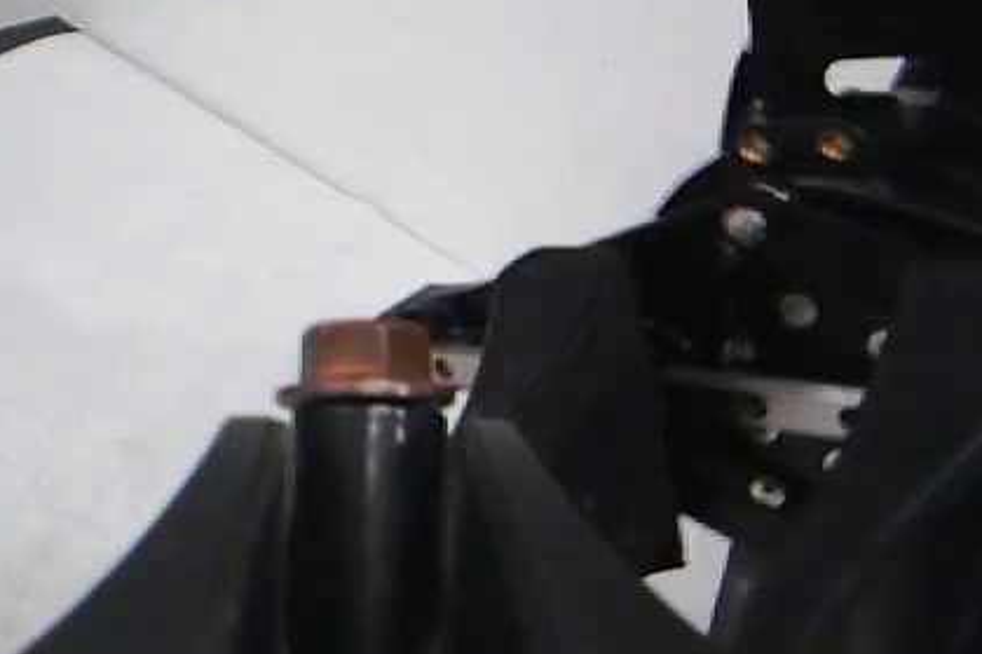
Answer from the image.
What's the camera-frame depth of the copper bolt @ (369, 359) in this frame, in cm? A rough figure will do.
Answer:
12 cm
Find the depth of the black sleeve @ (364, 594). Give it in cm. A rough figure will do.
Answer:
11 cm
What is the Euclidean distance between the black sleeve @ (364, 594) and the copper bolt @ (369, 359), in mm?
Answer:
22 mm
